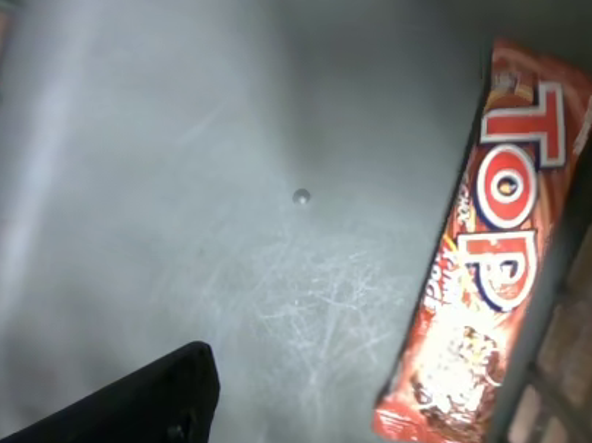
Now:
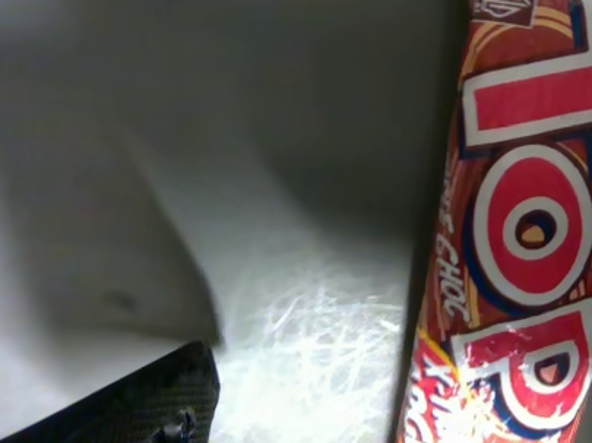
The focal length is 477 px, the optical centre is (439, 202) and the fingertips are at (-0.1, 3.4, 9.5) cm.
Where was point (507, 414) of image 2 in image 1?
[482, 290]
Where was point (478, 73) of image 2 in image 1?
[490, 110]
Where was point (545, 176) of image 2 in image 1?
[514, 160]
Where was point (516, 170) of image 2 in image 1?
[500, 155]
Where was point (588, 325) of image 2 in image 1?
[531, 246]
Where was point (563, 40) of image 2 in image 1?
[527, 101]
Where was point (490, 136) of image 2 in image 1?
[491, 138]
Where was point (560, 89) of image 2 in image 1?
[525, 122]
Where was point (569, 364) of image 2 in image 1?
[518, 268]
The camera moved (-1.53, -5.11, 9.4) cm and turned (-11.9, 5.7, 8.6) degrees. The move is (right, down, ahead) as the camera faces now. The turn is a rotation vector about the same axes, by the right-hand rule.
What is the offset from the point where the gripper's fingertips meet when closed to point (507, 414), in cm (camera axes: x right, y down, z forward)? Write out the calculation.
Match in image 1: (482, 290)
Lens distortion: small
Corrected for the turn = (482, 290) rotated by (11.9, -5.7, -8.6) degrees = (439, 186)
Disparity in y = 186 − 414 = -228 px
Pixels from centre = 186 − 202 = -16 px
Depth = (focal length × move down − pixels from centre × move ahead) / disparity = (477 × (-5.11) − (-16) × 9.4) / (-228) = (-2437.47 − (-150.4)) / (-228) = -2287.07 / (-228) = 10.0 cm
Right of the camera = (x − centre x) × depth / focal length = (507 − 439) × 10.0 / 477 = 1.4 cm
Down from the camera = (y − centre y) × depth / focal length = (414 − 202) × 10.0 / 477 = 4.4 cm
Offset = (right, down, depth) − fingertips = (1.4, 4.4, 10.0) − (-0.1, 3.4, 9.5) = (1.5, 1.0, 0.5) cm
Between the fingers? maybe
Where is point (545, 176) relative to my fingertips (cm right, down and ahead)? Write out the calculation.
Match in image 1: (514, 160)
Lens distortion: small
Corrected for the turn = (514, 160) rotated by (11.9, -5.7, -8.6) degrees = (453, 50)
Disparity in y = 50 − 176 = -126 px
Pixels from centre = 50 − 202 = -152 px
Depth = (focal length × move down − pixels from centre × move ahead) / disparity = (477 × (-5.11) − (-152) × 9.4) / (-126) = (-2437.47 − (-1428.8)) / (-126) = -1008.67 / (-126) = 8.0 cm
Right of the camera = (x − centre x) × depth / focal length = (545 − 439) × 8.0 / 477 = 1.8 cm
Down from the camera = (y − centre y) × depth / focal length = (176 − 202) × 8.0 / 477 = -0.4 cm
Offset = (right, down, depth) − fingertips = (1.8, -0.4, 8.0) − (-0.1, 3.4, 9.5) = (1.9, -3.8, -1.5) cm
Between the fingers? no
